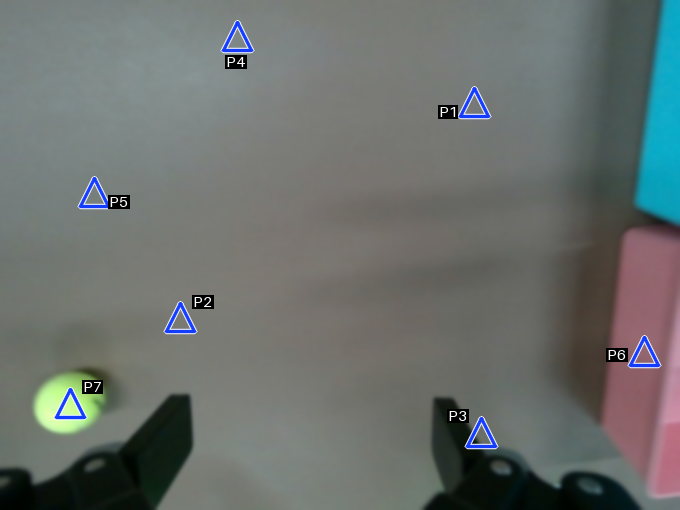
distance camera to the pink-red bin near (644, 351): 48.2cm.
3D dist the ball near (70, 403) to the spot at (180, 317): 13.9cm.
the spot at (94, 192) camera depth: 42.1cm.
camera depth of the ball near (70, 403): 43.3cm.
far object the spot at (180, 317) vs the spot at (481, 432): The spot at (481, 432).
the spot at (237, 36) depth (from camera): 38.8cm.
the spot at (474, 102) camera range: 42.3cm.
